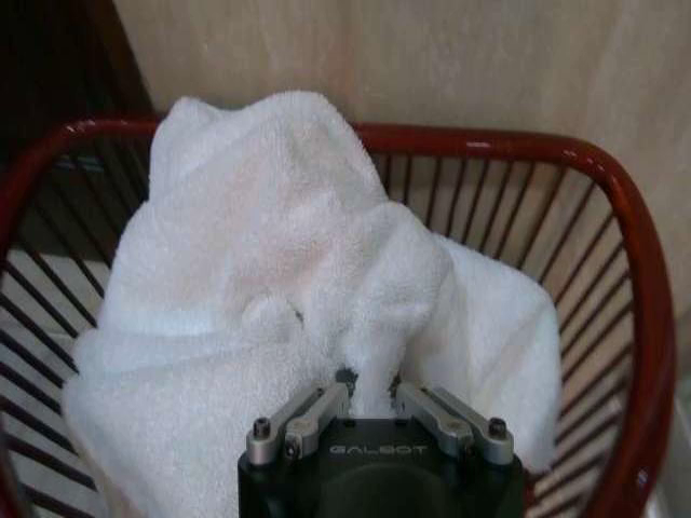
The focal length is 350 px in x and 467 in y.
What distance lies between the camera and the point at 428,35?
22.2 cm

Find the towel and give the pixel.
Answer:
(281, 313)

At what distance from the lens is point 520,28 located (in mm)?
213

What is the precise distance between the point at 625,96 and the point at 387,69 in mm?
157

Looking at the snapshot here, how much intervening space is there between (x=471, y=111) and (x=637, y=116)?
110 mm

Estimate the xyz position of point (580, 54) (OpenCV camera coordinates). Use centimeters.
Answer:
(14.4, -9.9, 21.7)

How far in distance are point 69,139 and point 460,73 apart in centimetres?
27.4

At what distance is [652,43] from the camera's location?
0.212 meters

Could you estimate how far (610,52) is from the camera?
0.216 meters

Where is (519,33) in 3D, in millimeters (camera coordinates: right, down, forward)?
(105, -107, 215)

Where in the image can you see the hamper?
[620, 216]

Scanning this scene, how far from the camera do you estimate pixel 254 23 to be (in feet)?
0.750

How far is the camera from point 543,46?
0.713 ft

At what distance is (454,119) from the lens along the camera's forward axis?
0.252m

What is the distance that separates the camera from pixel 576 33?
21.2 centimetres
